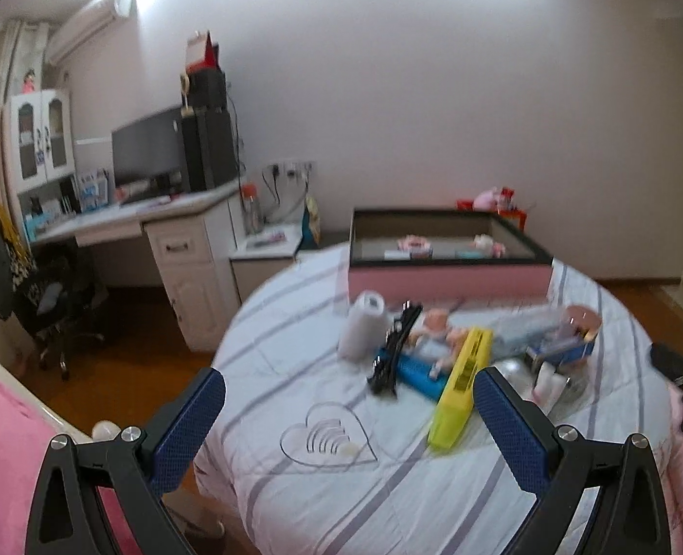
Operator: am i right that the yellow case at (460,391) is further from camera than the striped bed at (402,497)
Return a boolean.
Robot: true
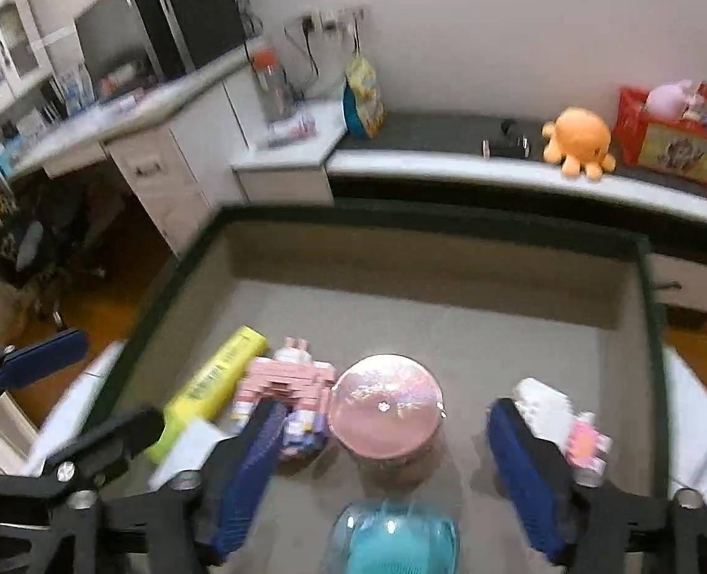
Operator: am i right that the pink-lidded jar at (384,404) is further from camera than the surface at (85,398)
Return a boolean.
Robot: false
